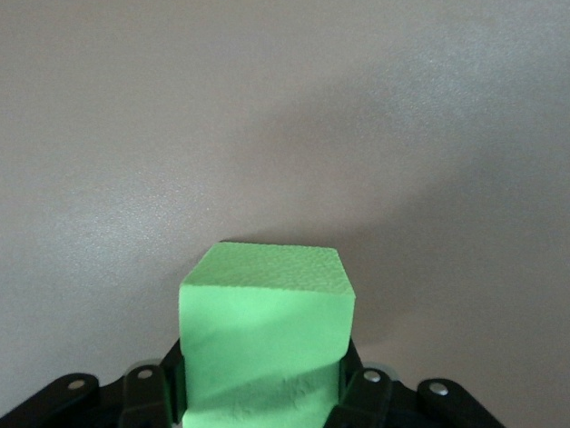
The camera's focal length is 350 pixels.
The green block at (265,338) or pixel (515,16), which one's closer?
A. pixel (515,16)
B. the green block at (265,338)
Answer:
B
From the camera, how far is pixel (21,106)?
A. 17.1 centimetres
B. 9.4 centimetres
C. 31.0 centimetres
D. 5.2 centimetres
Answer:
A
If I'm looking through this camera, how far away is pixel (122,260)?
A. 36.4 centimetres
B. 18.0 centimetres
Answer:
B
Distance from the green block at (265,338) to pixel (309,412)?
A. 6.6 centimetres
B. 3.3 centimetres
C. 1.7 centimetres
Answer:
B
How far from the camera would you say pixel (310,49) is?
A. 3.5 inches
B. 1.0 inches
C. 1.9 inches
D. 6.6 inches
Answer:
D
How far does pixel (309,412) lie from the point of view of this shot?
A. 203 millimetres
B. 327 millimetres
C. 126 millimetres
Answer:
C
